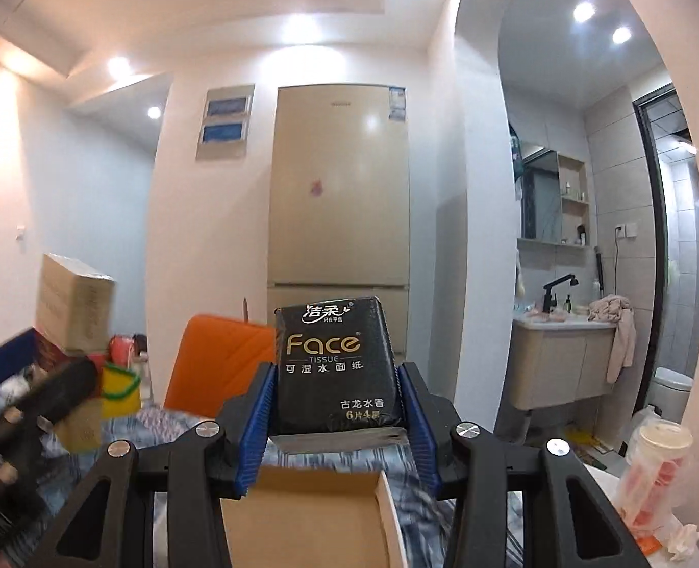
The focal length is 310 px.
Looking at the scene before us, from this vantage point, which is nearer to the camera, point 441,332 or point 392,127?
point 392,127

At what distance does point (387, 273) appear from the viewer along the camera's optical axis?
112.1 centimetres

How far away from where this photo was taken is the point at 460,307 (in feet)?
4.107

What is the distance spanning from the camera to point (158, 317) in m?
1.628

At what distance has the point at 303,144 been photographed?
42.97 inches

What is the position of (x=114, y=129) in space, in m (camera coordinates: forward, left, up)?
(2.205, 2.354, 1.577)

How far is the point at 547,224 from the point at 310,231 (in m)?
1.433

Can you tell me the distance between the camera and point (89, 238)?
216.6 cm

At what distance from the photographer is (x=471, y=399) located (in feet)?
4.016

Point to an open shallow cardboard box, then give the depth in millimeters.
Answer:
(317, 530), 275 millimeters

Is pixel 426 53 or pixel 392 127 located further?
pixel 426 53

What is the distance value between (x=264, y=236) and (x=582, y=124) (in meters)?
2.351

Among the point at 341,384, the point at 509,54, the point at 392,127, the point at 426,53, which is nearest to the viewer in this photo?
the point at 341,384

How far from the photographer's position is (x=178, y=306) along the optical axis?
1.626m

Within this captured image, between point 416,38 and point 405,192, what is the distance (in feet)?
4.022

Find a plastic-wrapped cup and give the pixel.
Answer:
[659, 475]

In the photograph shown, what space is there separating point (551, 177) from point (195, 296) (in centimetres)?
224.1

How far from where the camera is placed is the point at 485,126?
1165 mm

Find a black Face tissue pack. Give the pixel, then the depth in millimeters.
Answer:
(334, 367), 114 millimeters

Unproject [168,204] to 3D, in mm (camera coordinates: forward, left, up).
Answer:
(1592, 1070, 477)
